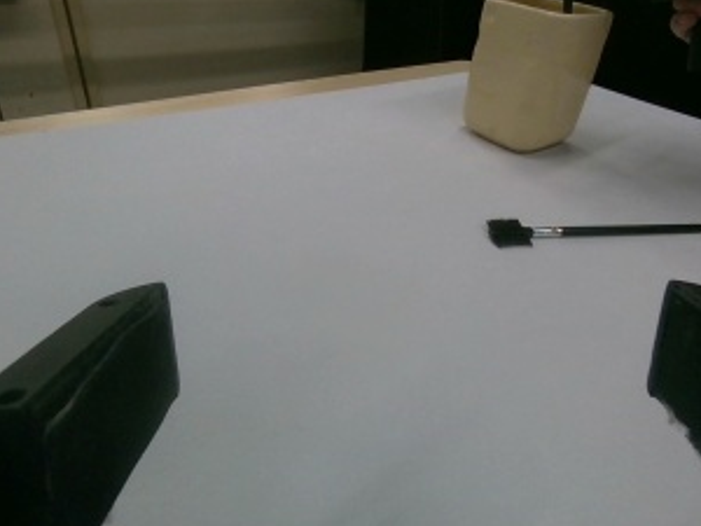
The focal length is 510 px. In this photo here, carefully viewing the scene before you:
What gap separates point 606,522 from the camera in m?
0.171

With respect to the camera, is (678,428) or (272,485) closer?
(272,485)

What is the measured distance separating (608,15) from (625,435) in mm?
337

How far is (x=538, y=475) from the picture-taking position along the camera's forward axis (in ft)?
0.602

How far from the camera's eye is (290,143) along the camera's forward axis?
410mm

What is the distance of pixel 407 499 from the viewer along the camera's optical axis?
0.567ft

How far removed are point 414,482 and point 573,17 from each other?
345 millimetres

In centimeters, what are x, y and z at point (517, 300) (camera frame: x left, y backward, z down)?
(-8.9, -26.8, 2.0)

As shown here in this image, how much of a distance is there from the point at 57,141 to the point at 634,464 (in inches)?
16.23

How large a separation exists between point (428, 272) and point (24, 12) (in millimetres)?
1363

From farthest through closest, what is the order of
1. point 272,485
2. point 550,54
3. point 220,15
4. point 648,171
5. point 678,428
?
point 220,15 → point 648,171 → point 550,54 → point 678,428 → point 272,485

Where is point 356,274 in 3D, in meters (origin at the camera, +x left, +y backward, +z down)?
(-0.003, -0.274, 0.006)

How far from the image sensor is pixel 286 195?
340 millimetres

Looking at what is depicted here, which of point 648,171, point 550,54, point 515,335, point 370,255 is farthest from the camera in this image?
point 648,171

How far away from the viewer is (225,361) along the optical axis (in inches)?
8.58

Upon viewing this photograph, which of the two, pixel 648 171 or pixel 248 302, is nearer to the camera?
pixel 248 302

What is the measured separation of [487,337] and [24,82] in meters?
1.434

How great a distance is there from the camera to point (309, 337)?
23.3 cm

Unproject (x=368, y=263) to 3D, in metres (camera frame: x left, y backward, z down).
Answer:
(-0.010, -0.285, 0.000)

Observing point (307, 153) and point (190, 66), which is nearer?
point (307, 153)

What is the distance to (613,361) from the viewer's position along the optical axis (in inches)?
9.28

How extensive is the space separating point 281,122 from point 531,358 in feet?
1.004

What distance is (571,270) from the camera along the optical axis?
295 mm
